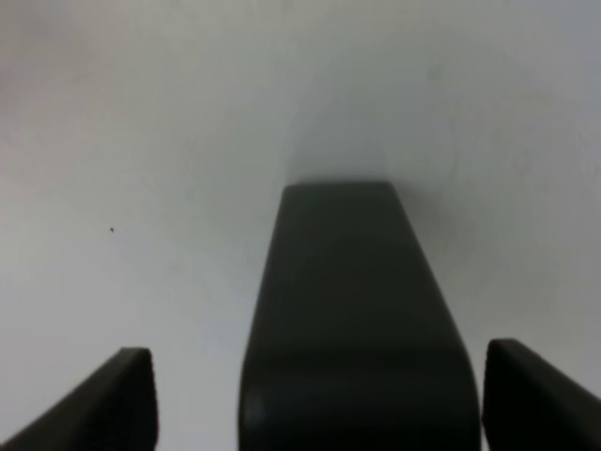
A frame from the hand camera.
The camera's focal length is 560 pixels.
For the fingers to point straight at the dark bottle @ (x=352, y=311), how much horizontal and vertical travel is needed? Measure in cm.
0.4 centimetres to the right; 2.7 centimetres up
